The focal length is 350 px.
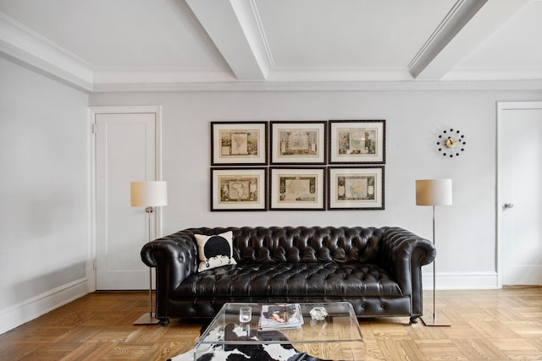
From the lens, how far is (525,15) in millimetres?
2881

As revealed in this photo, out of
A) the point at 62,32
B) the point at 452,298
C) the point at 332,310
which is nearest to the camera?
the point at 332,310

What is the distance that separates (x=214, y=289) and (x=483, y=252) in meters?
3.34

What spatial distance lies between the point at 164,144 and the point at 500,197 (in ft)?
13.9

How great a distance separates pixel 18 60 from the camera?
322cm

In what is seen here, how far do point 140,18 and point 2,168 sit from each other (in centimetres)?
187

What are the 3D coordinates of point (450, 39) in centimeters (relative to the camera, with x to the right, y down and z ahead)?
(162, -128, 313)

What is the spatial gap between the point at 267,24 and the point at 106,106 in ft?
8.06

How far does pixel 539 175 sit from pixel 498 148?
0.64 meters

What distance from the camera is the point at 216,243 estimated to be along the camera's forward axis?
3.62 metres

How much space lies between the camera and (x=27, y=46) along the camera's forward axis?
3252mm

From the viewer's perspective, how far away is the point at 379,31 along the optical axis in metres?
3.23

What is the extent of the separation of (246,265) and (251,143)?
1523 millimetres

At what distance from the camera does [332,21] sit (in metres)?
3.02

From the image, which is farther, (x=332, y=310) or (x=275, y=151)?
(x=275, y=151)

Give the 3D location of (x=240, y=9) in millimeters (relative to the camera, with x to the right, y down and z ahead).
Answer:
(-236, -1342, 2713)

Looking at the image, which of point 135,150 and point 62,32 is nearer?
point 62,32

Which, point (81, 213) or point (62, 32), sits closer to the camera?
point (62, 32)

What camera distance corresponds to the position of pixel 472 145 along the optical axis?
4.30 metres

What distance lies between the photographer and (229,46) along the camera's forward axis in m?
3.25

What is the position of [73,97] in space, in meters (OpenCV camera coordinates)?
(-2.36, -0.99, 4.12)

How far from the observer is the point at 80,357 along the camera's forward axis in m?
2.66

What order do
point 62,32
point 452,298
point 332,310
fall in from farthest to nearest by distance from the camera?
point 452,298, point 62,32, point 332,310
